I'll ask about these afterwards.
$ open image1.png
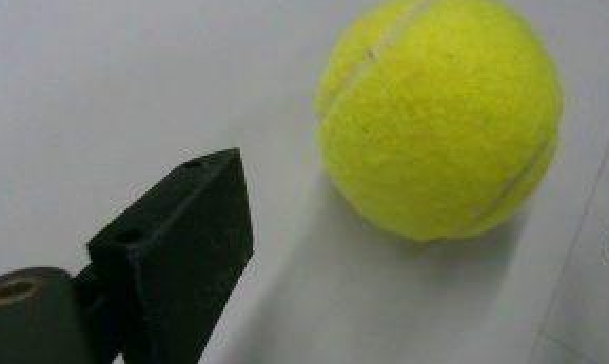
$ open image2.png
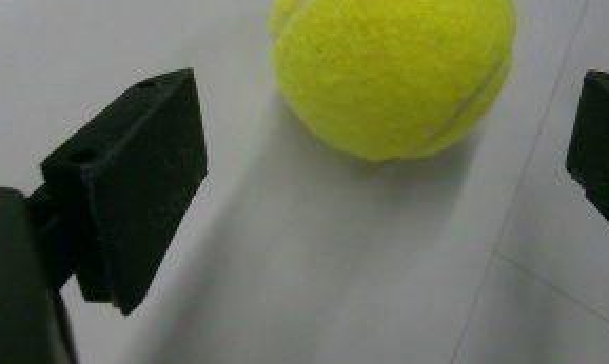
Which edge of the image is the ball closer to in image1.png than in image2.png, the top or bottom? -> bottom
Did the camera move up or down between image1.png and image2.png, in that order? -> down
